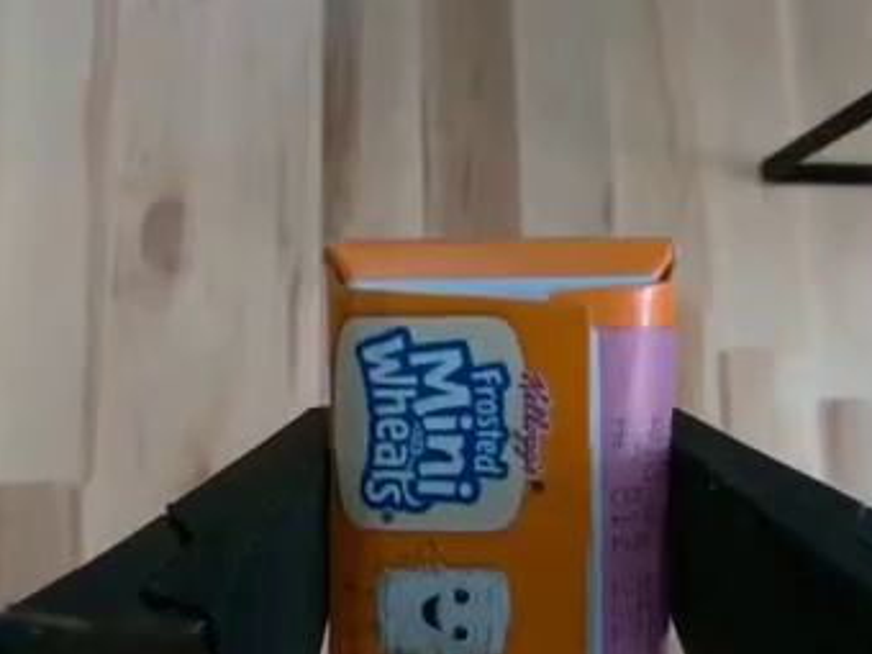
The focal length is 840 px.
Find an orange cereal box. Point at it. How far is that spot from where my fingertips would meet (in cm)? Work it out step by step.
Where the fingertips would meet: at (504, 438), depth ≈ 10.9 cm
Orange cereal box: at (503, 344), depth ≈ 8.7 cm
Ahead = object depth − fingertip depth = 8.7 − 10.9 = -2.2 cm
Right of the fingertips ≈ -0.2 cm
Down from the fingertips ≈ -1.3 cm
Straight-line distance = √(ahead² + right² + down²) = √((-2.2)² + (-0.2)² + (-1.3)²) = 2.6 cm
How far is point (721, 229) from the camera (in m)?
0.385
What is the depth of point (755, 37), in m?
0.404
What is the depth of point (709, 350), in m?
0.374
